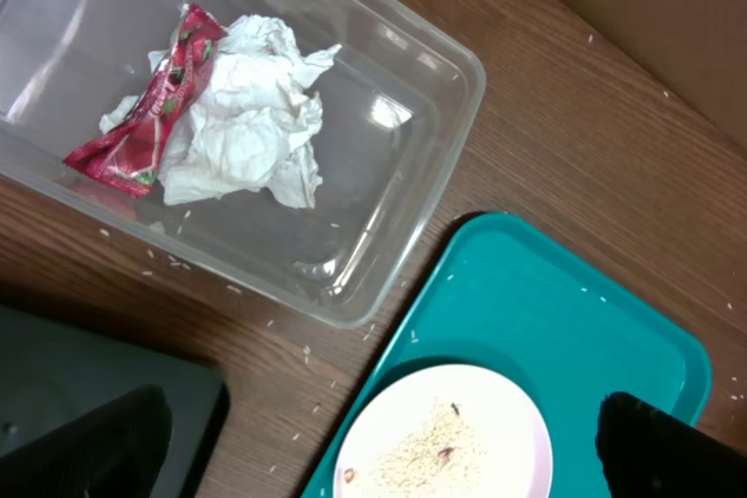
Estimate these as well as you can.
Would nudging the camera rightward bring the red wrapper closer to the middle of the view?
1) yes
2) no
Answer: 2
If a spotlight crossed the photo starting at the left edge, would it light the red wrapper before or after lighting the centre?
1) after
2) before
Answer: 2
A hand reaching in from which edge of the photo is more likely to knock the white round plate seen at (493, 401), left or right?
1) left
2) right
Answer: 2
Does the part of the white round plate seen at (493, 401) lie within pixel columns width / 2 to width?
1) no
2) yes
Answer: 2
